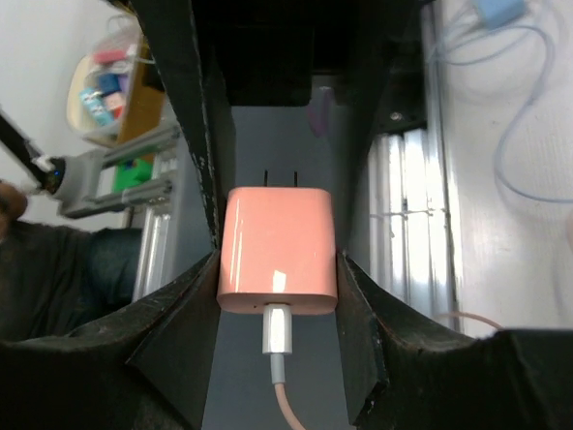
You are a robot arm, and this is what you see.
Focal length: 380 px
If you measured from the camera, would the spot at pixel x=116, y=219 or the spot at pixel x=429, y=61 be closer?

The spot at pixel x=429, y=61

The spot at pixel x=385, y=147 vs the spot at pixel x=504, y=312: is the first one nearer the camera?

No

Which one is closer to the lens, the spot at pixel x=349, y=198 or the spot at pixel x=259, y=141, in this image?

The spot at pixel x=349, y=198

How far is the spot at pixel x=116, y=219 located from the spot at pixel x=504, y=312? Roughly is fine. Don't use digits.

One thousand four hundred twenty-three millimetres

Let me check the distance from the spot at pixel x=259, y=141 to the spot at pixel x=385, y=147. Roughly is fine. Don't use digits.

Two hundred thirty-one millimetres

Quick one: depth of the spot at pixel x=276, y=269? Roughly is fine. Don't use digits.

One hundred twenty-nine millimetres

